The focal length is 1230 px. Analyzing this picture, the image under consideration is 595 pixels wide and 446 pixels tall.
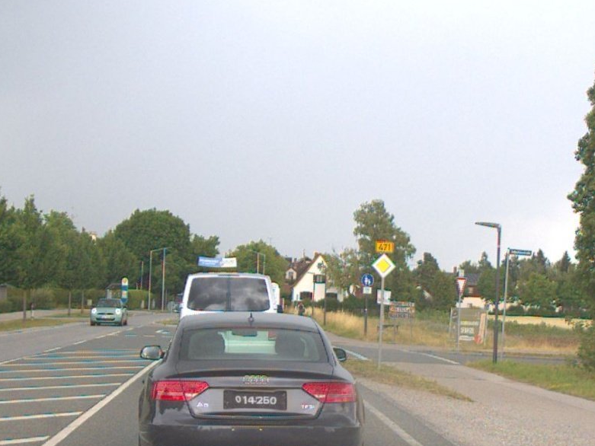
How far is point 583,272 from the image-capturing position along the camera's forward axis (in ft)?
162

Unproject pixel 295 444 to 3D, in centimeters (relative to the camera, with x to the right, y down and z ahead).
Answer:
(-1, 151, 877)

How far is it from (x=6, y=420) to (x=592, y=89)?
39.7m

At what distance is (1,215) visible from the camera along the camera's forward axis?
210ft

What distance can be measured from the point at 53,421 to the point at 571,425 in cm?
746

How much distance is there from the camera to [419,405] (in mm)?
19286

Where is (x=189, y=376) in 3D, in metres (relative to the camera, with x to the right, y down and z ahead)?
(-0.79, 1.07, 8.94)

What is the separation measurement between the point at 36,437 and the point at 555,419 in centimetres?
858

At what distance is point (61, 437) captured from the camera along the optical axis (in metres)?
13.3

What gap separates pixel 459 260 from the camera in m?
50.7

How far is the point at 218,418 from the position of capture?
883 cm

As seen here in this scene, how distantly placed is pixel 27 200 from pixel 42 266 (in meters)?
4.26

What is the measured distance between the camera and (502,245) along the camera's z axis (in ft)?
118

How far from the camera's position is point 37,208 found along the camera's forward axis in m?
76.6

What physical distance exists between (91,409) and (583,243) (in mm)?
35898

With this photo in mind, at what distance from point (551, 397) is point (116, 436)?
12701 millimetres

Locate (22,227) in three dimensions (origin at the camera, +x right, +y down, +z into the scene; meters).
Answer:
(-14.55, 0.24, 64.83)

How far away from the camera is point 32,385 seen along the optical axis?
21.2 metres
